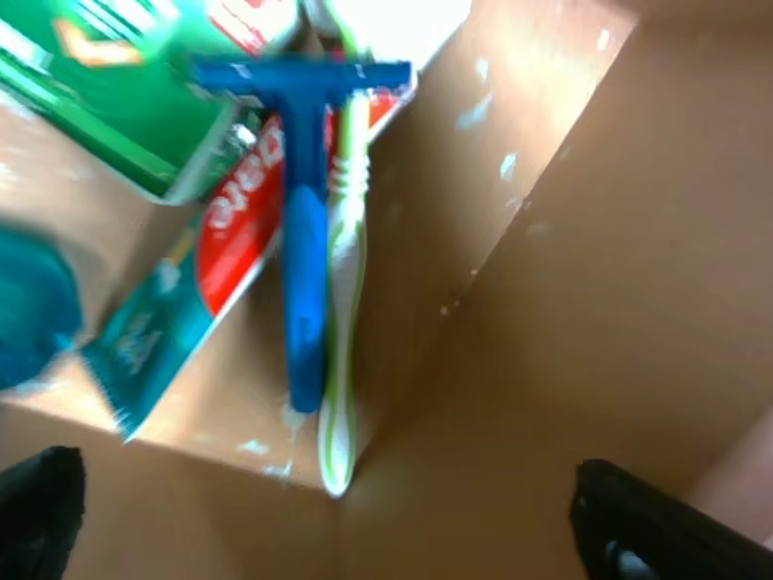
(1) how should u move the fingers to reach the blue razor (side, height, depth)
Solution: 0.5 centimetres to the left, 6.4 centimetres up and 3.6 centimetres forward to reach the blue razor.
